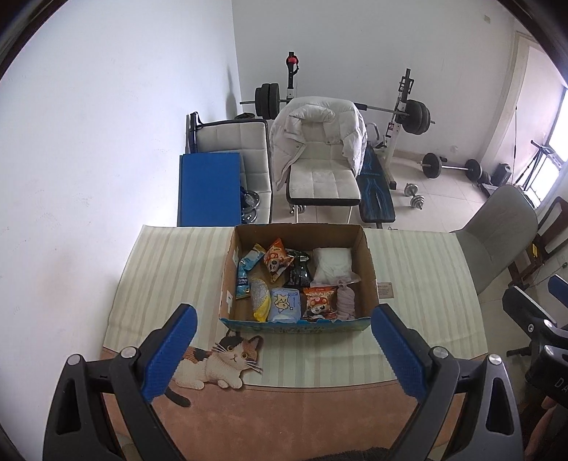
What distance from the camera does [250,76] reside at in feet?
6.142

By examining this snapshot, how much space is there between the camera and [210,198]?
1130mm

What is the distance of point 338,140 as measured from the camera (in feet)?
4.601

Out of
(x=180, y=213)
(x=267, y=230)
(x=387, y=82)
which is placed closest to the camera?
(x=267, y=230)

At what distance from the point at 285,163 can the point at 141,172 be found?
3.355ft

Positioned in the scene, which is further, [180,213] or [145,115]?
[180,213]

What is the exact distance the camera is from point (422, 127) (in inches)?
60.66

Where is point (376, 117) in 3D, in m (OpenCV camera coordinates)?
(0.977, -1.209, 1.990)

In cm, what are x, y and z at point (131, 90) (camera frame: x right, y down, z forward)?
(-56.8, -53.5, 56.0)

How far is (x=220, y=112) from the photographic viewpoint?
1559 millimetres

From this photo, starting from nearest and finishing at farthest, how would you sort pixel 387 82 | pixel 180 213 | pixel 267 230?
1. pixel 267 230
2. pixel 180 213
3. pixel 387 82

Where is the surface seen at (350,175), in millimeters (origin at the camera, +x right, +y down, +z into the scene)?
(455, -381, 1437)

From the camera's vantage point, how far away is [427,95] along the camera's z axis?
1673mm

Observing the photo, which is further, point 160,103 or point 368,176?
point 368,176

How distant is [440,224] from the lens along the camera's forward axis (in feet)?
5.481

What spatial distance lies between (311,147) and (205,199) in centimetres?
82.8

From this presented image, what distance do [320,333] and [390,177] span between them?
1997mm

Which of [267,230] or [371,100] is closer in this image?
[267,230]

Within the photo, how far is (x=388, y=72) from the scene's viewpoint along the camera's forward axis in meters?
1.604

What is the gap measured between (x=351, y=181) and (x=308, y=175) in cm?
28.8

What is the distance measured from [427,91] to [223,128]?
2135mm

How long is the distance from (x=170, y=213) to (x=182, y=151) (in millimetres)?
350

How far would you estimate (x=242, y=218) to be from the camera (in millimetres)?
1210
